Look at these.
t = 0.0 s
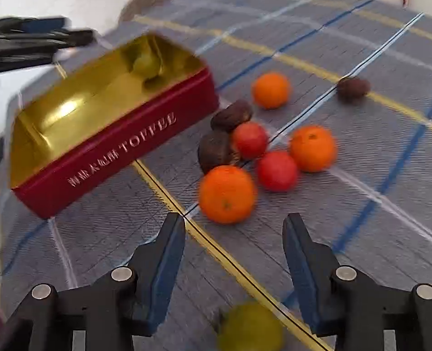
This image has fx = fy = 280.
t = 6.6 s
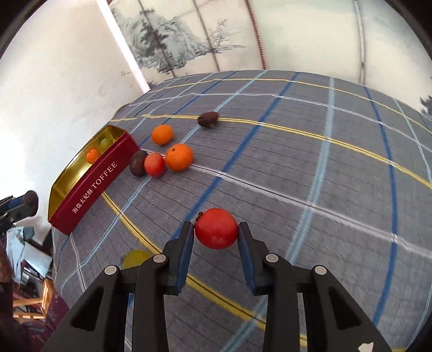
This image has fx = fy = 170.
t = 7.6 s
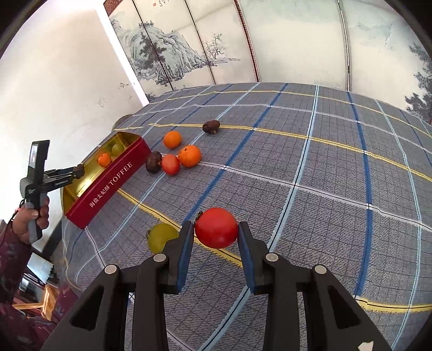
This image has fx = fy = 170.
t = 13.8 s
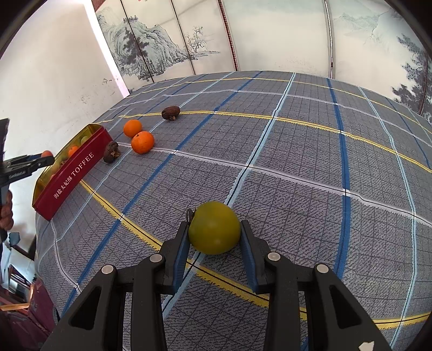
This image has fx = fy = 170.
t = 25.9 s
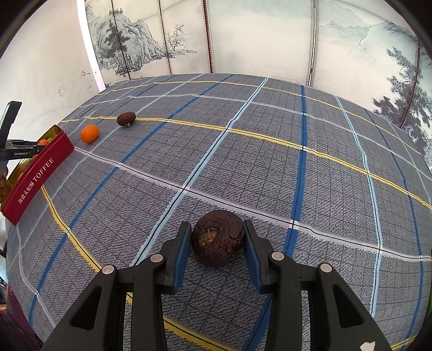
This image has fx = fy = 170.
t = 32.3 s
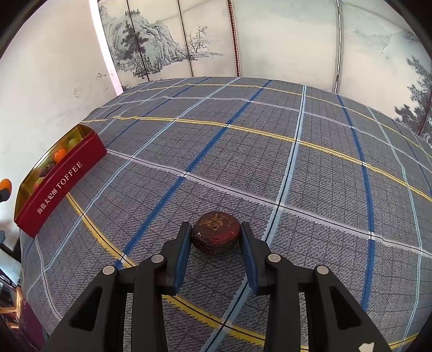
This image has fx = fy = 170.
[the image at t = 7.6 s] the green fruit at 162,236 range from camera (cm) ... 16
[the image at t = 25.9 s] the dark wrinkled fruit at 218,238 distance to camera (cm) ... 10
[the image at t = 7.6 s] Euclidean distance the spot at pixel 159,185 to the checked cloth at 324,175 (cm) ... 25
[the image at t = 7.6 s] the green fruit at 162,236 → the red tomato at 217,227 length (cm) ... 8
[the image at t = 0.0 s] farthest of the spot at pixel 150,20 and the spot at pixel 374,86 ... spot at pixel 150,20
